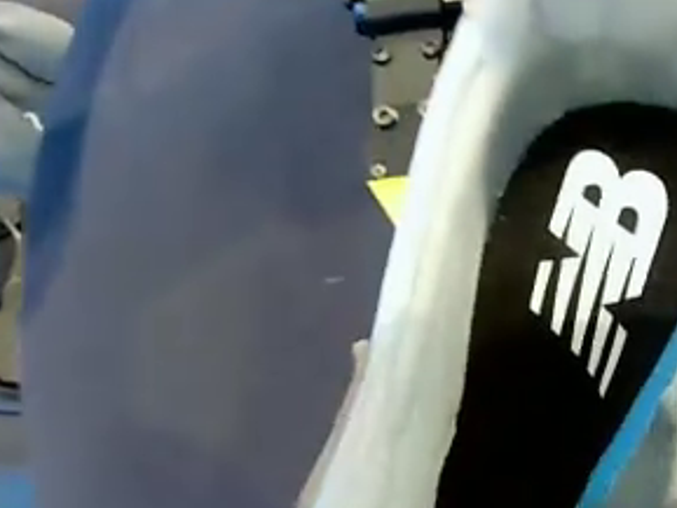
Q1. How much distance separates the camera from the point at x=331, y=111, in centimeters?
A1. approximately 21 centimeters

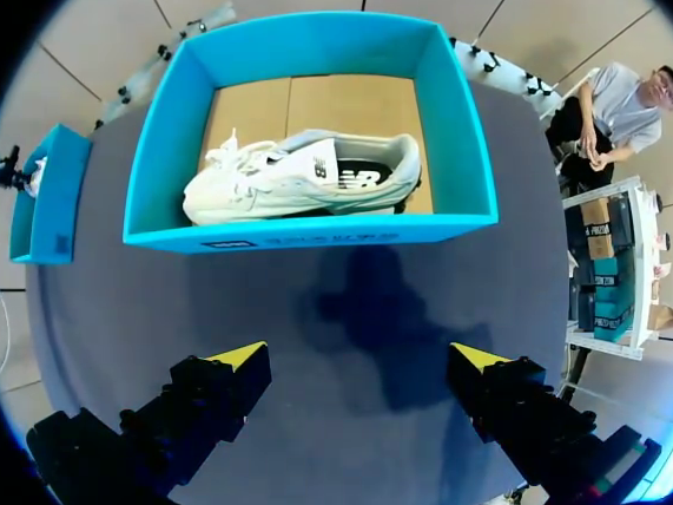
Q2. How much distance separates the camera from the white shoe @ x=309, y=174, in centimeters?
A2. approximately 23 centimeters

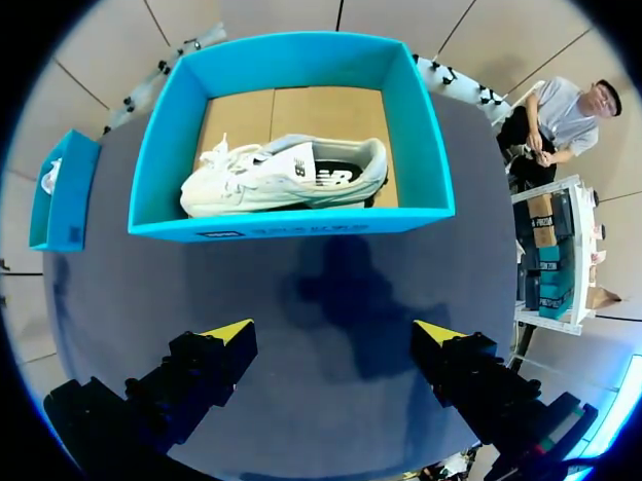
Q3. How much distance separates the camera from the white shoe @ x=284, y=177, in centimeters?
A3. approximately 22 centimeters

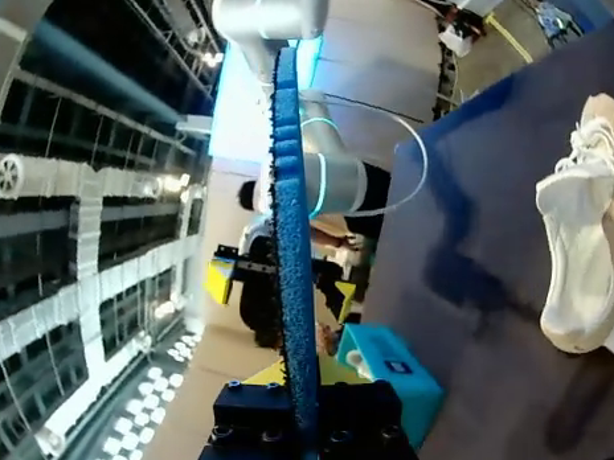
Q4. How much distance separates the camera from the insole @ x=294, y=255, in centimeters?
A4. approximately 6 centimeters

